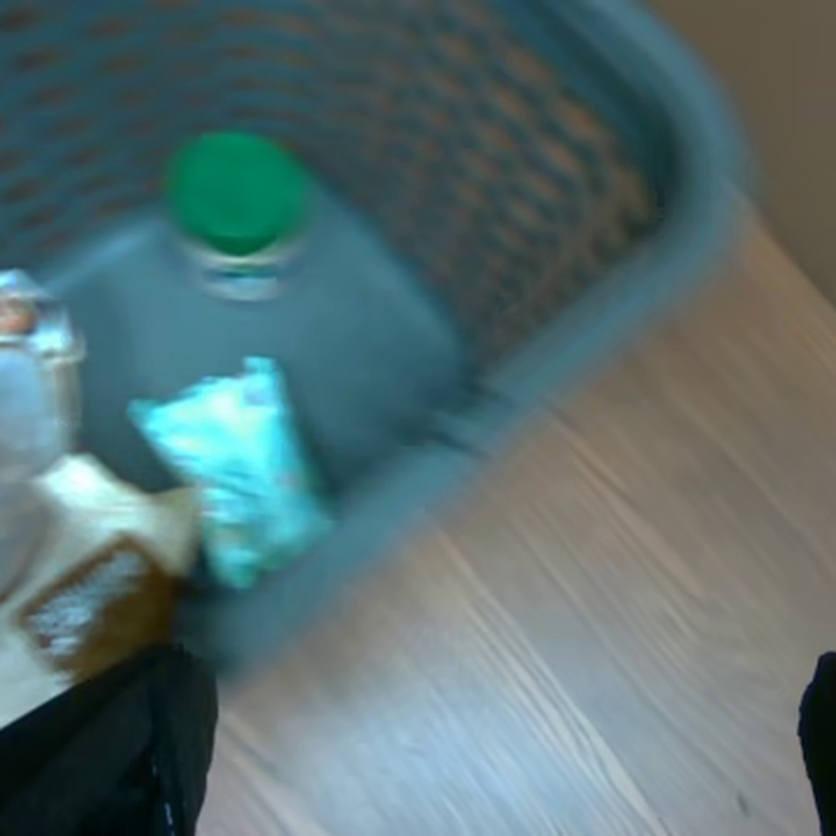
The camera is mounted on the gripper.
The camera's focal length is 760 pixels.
<question>What planar move lines the claw up with the grey basket at 507,126, no forward motion?</question>
<answer>right by 0 cm, up by 4 cm</answer>
<question>Along the tool's pointing axis, how far past the tip is the grey basket at 507,126?</question>
<answer>31 cm</answer>
